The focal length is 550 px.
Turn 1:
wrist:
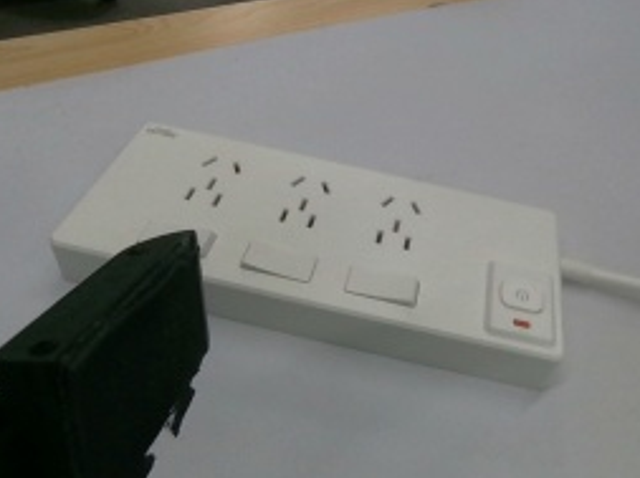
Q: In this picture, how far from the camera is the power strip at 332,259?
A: Approximately 23.3 cm.
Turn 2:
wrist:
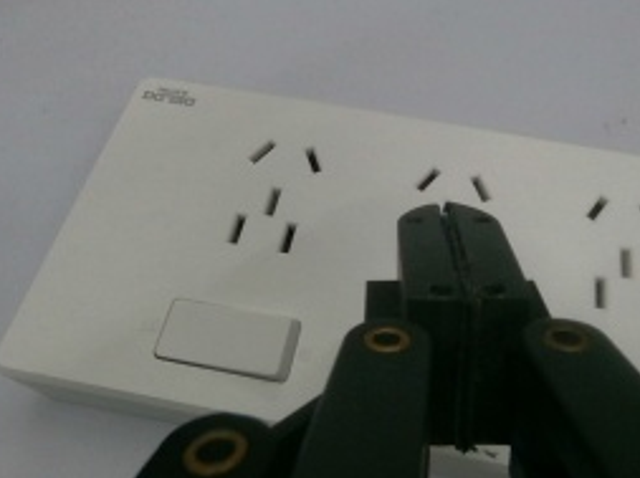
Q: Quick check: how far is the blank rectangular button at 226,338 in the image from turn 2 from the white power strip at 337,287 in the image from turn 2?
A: Somewhere around 2.7 cm.
